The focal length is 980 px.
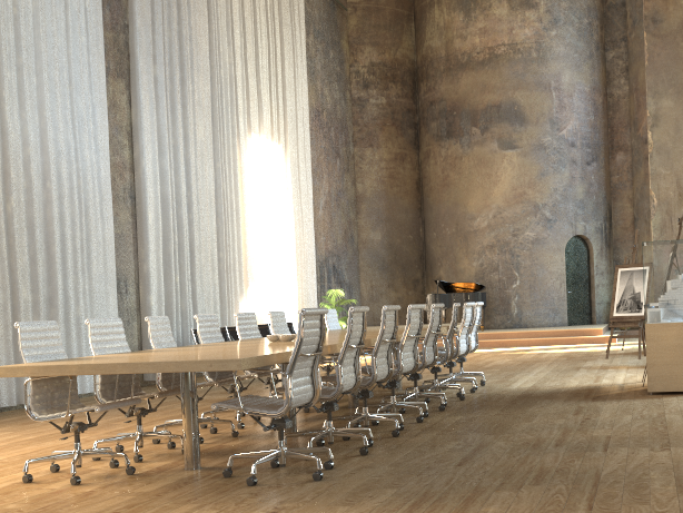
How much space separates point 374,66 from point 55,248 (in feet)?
51.0

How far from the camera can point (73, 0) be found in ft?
43.5

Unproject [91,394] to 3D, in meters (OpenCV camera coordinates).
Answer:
(-3.37, 1.87, 13.19)

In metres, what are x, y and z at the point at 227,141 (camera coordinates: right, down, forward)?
(-2.03, -2.03, 17.77)

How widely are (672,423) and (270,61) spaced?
1414 centimetres

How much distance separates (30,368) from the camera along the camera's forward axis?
18.8ft

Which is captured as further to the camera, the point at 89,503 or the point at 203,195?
the point at 203,195

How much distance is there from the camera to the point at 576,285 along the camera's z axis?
81.1ft

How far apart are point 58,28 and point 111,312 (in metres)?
3.75

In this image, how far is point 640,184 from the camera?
25.0m

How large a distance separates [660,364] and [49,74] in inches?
322

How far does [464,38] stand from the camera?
25.2 metres

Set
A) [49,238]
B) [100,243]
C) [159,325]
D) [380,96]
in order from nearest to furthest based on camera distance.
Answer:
[159,325] → [49,238] → [100,243] → [380,96]

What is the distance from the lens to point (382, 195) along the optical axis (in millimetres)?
26148

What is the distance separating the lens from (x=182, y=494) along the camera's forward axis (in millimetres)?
5464

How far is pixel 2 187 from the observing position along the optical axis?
11576mm

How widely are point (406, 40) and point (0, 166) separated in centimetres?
1723

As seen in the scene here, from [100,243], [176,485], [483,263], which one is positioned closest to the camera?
[176,485]

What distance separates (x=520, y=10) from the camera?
24683mm

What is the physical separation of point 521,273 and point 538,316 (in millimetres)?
1171

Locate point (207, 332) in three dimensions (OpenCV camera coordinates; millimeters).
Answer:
(-1219, 694, 8913)

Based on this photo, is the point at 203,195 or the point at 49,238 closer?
the point at 49,238

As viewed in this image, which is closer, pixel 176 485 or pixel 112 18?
pixel 176 485
